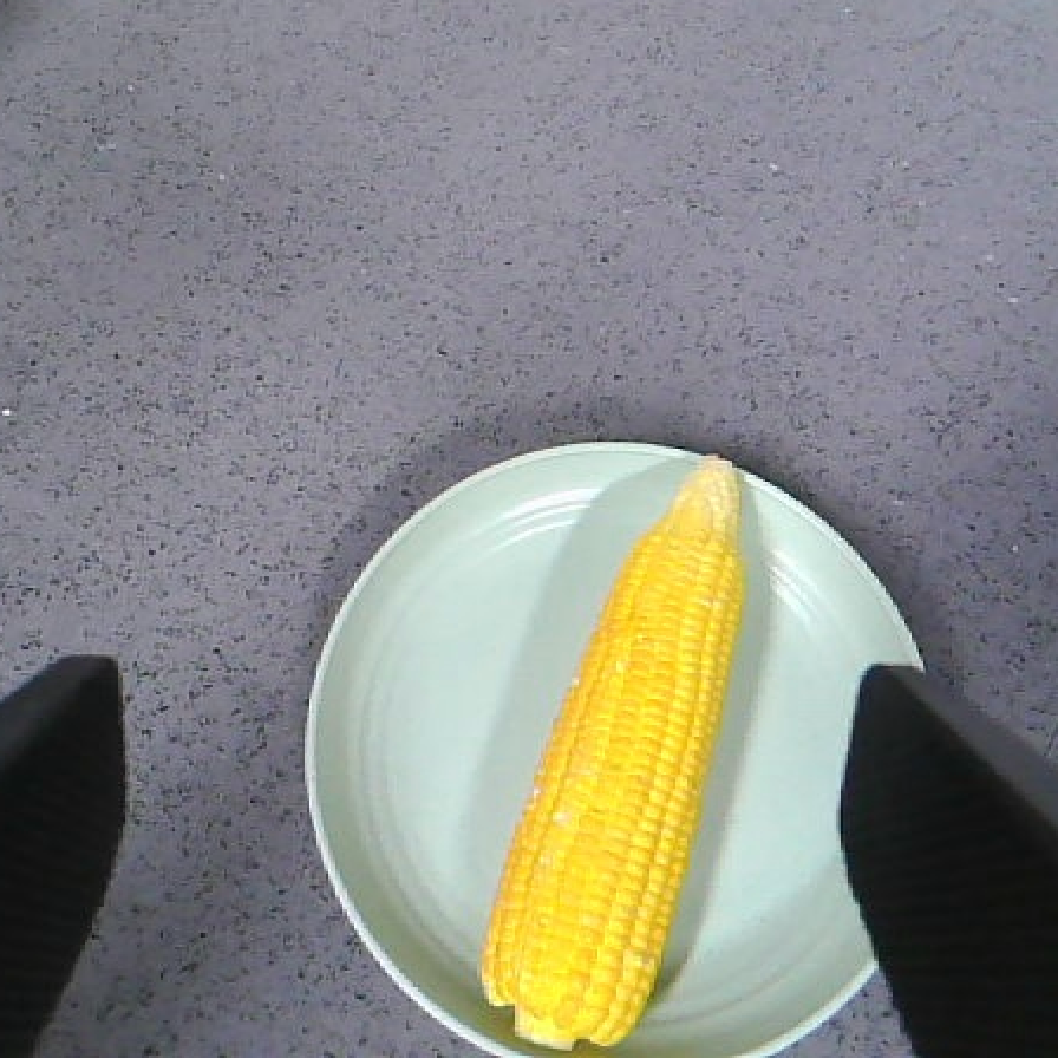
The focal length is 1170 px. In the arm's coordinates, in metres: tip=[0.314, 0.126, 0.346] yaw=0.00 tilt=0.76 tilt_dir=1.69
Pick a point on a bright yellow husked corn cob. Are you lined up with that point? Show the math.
Bright yellow husked corn cob: pixel (593, 874)
Spot straight below the gripper: (569, 860)
Offset right in the picture ≈ 0.007 m
Offset up in the picture ≈ -0.003 m
Picture right, in the arm's axes = (cos(yaw), sin(yaw)) = (cos(0.00), sin(0.00)) = (1.000, 0.000)
Picture up, in the arm's axes = (-sin(yaw), cos(yaw)) = (0.000, 1.000)
Move = offset right × picture right + offset up × picture up = 0.007 × (1.000, 0.000) + (-0.003) × (0.000, 1.000) = (0.007, -0.003) m
Target = tip + move = (0.314, 0.126) + (0.007, -0.003) = (0.321, 0.123) m
Length of the move = √(0.007² + (-0.003)²) = 0.008 m
Lined up (within 0.02 m)? 0.008 < 0.02, so yes
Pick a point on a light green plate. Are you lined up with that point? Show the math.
Light green plate: pixel (461, 631)
Spot straight below the gripper: (569, 860)
Offset right in the picture ≈ -0.037 m
Offset up in the picture ≈ 0.076 m
Picture right, in the arm's axes = (cos(yaw), sin(yaw)) = (cos(0.00), sin(0.00)) = (1.000, 0.000)
Picture up, in the arm's axes = (-sin(yaw), cos(yaw)) = (0.000, 1.000)
Move = offset right × picture right + offset up × picture up = -0.037 × (1.000, 0.000) + 0.076 × (0.000, 1.000) = (-0.037, 0.076) m
Target = tip + move = (0.314, 0.126) + (-0.037, 0.076) = (0.277, 0.202) m
Length of the move = √((-0.037)² + 0.076²) = 0.085 m
Lined up (within 0.02 m)? 0.085 ≥ 0.02, so no
